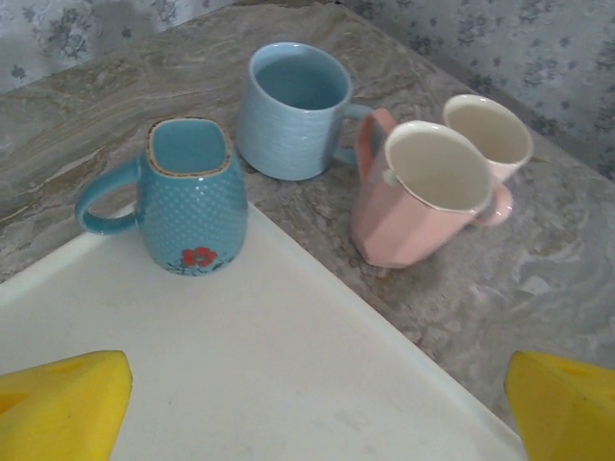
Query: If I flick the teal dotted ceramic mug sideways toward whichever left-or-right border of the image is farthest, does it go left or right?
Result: Right.
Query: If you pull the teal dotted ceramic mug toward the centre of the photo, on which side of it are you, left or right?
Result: Right.
